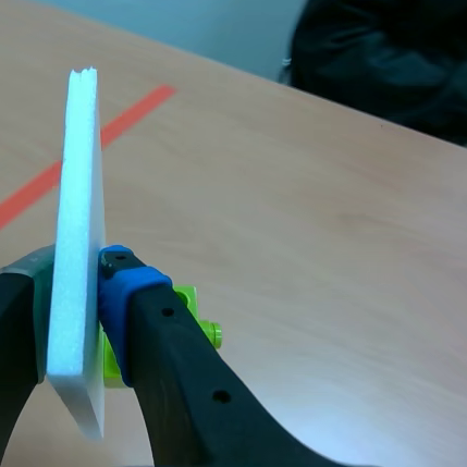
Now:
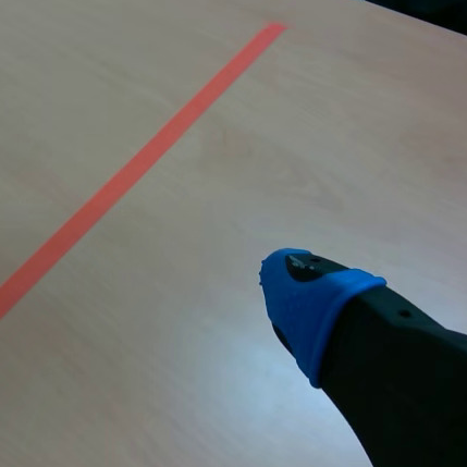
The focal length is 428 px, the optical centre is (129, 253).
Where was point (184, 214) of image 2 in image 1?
hidden
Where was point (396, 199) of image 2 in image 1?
[290, 254]
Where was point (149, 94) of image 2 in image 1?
[23, 146]
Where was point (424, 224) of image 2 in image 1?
[320, 281]
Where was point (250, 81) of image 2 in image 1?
[135, 136]
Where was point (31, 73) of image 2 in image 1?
out of view
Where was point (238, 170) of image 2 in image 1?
[114, 223]
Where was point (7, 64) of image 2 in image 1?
out of view
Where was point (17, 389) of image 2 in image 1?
out of view
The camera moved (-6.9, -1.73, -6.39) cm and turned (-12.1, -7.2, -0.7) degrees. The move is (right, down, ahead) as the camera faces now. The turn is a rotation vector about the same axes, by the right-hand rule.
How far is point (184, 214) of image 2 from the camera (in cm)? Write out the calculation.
Match in image 1: hidden, so can't triangulate
Estimated depth ≈ 36.4 cm
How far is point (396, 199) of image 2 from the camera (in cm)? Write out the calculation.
Match in image 1: (290, 254)
Lens distortion: too large to triangulate
Estimated depth ≈ 36.9 cm
